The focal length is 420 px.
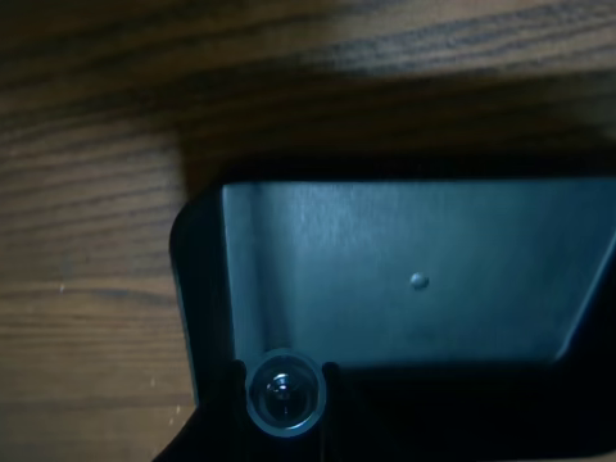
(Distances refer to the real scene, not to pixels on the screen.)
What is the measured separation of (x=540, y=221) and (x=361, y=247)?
2.86 inches

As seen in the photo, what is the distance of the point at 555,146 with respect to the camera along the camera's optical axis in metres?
0.159

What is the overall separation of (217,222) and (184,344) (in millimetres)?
73

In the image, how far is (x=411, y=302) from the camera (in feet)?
0.611

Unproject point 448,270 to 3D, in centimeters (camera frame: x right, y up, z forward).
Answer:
(5.9, -1.7, 18.0)

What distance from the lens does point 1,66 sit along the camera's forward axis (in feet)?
0.413

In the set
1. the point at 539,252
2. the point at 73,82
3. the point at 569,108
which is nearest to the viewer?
the point at 73,82

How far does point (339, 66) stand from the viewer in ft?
0.450

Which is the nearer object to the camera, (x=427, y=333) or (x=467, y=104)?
(x=467, y=104)

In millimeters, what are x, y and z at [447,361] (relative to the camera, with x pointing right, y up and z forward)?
(67, -63, 206)

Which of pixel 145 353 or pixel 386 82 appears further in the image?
pixel 145 353

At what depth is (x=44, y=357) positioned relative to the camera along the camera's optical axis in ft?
0.607

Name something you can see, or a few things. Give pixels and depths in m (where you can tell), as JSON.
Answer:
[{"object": "black tray", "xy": [433, 275], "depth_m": 0.180}, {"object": "clear test tube", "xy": [288, 397]}]

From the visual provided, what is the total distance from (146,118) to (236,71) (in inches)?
1.37

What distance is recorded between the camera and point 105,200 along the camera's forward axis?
152 millimetres

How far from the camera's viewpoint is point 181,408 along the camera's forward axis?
211 millimetres

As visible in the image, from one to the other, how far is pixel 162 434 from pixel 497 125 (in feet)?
0.717

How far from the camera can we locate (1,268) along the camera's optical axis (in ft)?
0.528
